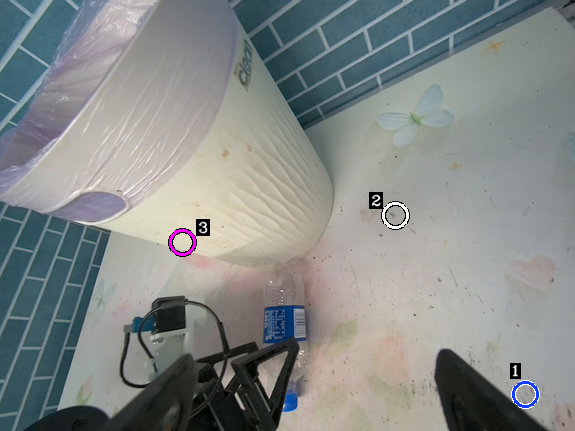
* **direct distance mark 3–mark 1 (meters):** 0.37
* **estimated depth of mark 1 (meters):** 0.20
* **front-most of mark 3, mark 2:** mark 3
